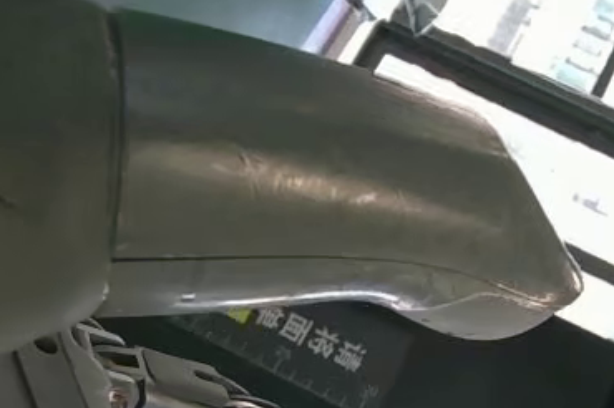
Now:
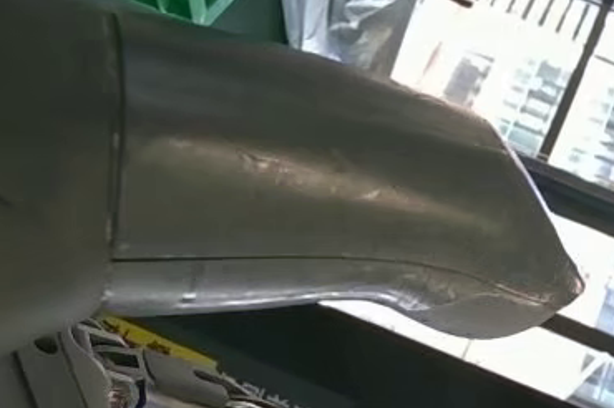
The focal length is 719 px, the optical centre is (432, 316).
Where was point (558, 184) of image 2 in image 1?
[610, 124]
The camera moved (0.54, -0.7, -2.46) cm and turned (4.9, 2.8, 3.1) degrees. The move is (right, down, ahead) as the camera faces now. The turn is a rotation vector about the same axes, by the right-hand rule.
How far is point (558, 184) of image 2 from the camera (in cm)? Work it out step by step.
Same point in image 1: (610, 124)
Lens distortion: small
Without the rotation = (610, 124) rotated by (-4.9, -2.8, -3.1) degrees = (561, 182)
Shift in x = 561 - 558 = 3 px, too small to triangulate
Estimated depth ~ 315.8 cm
